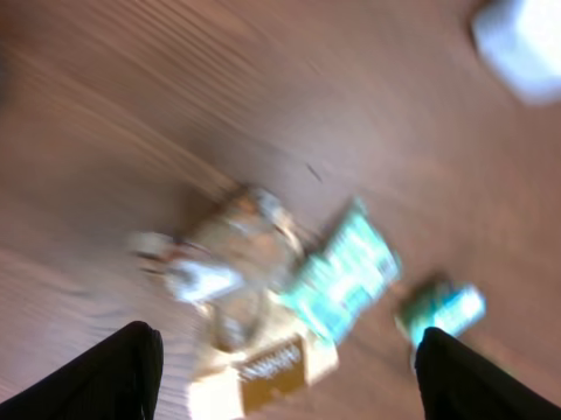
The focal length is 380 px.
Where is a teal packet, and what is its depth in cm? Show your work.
Position in the image: (346, 275)
Opposite edges: (304, 320), (380, 235)
Apparent size = sqrt((380 - 304)^2 + (320 - 235)^2) = 114 px
Real size ≈ 11.6 cm
Depth = focal length * real size / apparent size = 380 * 11.6 / 114 = 38.7 cm
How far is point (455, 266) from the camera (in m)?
0.408
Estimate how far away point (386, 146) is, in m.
0.378
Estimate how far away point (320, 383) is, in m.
0.409
